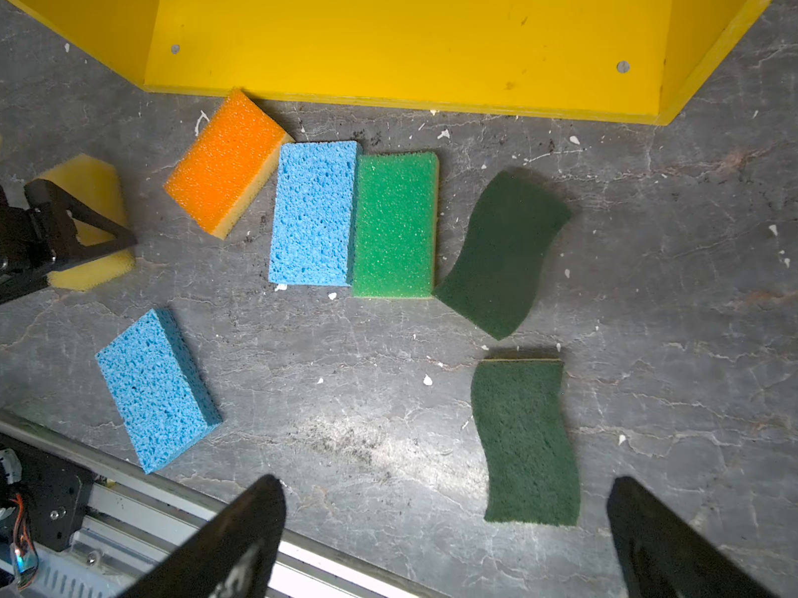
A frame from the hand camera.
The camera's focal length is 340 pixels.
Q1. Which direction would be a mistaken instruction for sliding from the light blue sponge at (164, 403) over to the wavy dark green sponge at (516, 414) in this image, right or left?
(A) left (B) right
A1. A

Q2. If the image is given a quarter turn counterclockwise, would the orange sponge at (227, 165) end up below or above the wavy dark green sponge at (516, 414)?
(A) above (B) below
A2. B

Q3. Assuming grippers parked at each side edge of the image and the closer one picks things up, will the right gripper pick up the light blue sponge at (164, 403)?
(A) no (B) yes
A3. A

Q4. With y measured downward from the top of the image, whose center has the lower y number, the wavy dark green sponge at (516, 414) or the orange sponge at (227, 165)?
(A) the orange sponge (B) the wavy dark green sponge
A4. A

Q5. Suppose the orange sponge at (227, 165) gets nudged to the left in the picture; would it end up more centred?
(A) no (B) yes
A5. A

